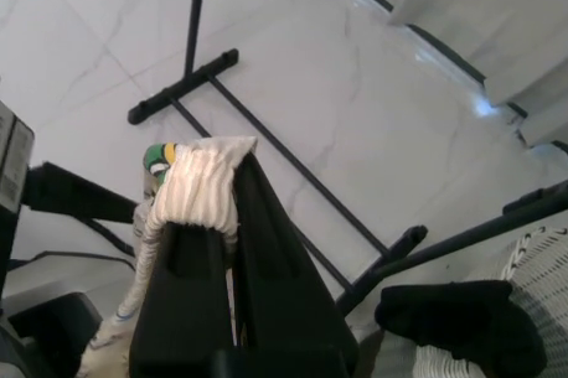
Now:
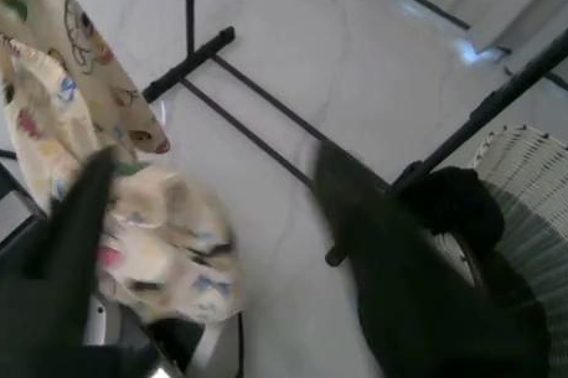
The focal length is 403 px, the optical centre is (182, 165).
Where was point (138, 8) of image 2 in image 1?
[135, 14]
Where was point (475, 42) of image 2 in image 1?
[490, 96]
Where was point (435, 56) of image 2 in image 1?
[448, 108]
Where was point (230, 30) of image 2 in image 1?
[233, 53]
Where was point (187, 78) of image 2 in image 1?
[181, 101]
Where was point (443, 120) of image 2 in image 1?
[450, 181]
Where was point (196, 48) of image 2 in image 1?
[195, 69]
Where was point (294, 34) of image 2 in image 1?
[302, 65]
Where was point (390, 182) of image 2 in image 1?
[388, 246]
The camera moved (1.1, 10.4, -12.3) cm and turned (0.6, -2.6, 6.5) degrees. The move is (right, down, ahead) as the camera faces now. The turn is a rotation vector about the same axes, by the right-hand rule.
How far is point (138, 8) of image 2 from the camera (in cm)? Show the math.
In image 1: (135, 14)
Lens distortion: small
With the camera's turn undone = (135, 14) rotated by (-0.6, 2.6, -6.5) degrees = (137, 25)
Shift in y = 25 - 8 = 17 px
Pixels from centre = 25 - 165 = -140 px
Depth = (focal length × move down - pixels from centre × move ahead) / shift = (403 × 10.4 - (-140) × (-12.3)) / 17 = (4191.2 - 1722) / 17 = 2469.2 / 17 = 145.2 cm
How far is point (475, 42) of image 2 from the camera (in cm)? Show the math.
In image 1: (490, 96)
Lens distortion: too large to triangulate
Estimated depth ≈ 131.4 cm
